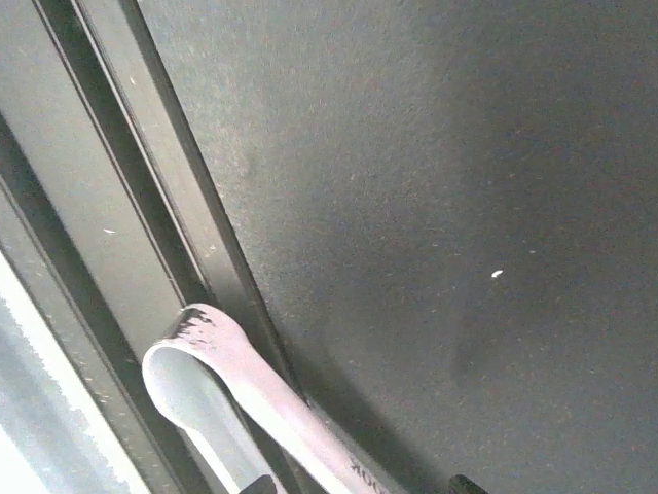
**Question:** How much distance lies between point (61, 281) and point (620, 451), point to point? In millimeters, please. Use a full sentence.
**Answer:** The distance from point (61, 281) to point (620, 451) is 180 mm.

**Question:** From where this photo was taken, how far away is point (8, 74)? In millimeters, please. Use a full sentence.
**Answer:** The distance between the camera and point (8, 74) comes out to 108 mm.

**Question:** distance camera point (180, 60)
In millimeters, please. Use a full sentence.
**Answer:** Point (180, 60) sits 107 mm from the camera.

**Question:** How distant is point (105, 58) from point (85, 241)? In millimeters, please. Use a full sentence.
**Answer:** The segment joining point (85, 241) and point (105, 58) has a length of 46 mm.

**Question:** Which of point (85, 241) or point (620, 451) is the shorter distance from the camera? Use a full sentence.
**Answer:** Checking point (85, 241) against point (620, 451), the one with less depth is point (85, 241).

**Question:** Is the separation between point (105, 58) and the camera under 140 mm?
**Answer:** yes

